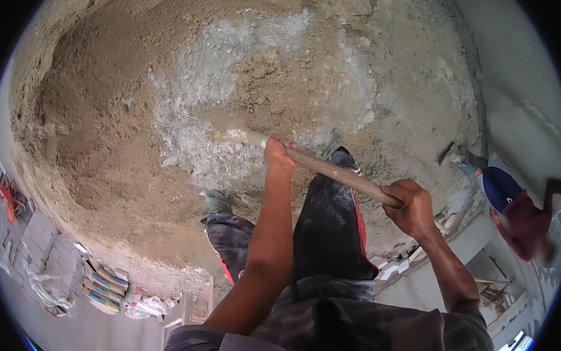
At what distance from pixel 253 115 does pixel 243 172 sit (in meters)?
0.23

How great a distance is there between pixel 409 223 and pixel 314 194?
380mm

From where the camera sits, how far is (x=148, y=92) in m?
0.68

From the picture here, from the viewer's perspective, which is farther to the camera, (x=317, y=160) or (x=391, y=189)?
(x=317, y=160)

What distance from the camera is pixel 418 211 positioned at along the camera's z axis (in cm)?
27.2

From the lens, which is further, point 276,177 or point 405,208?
point 276,177

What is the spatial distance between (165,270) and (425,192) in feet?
7.35

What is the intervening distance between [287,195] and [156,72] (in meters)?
0.79

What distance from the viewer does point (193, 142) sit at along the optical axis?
782 mm

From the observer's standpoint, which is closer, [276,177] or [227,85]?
[276,177]

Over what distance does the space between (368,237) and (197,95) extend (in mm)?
1741

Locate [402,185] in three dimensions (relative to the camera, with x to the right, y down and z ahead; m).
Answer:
(0.235, 0.018, 0.322)

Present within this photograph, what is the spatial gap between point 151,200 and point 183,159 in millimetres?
466

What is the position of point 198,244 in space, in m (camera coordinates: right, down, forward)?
(-0.647, 0.536, 1.367)

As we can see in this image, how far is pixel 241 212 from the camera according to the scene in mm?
1108

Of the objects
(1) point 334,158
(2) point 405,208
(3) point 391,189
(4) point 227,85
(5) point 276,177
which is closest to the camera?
(2) point 405,208

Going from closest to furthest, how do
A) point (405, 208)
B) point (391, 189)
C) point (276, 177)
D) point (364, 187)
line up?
point (405, 208), point (391, 189), point (364, 187), point (276, 177)

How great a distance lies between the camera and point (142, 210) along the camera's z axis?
1.03 metres

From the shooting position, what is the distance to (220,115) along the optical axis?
2.131 feet

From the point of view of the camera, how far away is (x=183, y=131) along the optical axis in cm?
79.2

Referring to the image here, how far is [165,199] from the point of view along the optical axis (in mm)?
1047

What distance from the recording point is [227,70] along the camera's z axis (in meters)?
0.61

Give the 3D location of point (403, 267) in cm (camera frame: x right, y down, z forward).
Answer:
(167.8, 123.1, 202.4)
